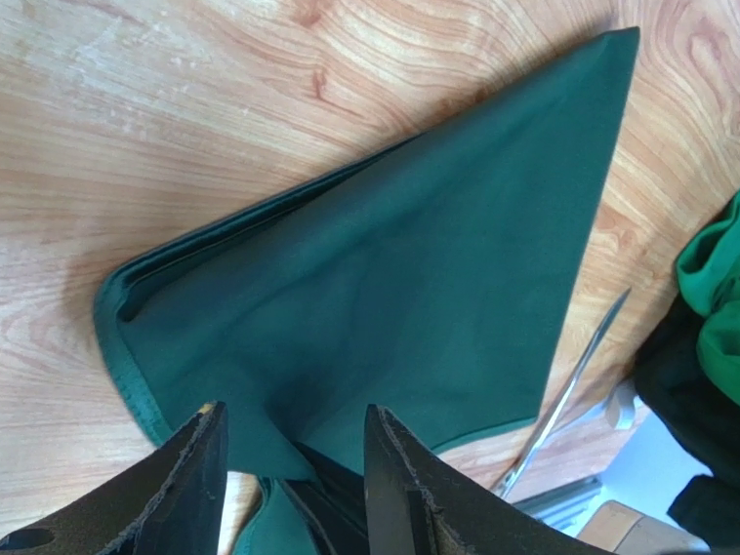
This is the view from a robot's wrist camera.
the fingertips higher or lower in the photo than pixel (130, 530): Higher.
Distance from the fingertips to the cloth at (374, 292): 12.0 centimeters.
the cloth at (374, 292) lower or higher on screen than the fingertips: Higher.
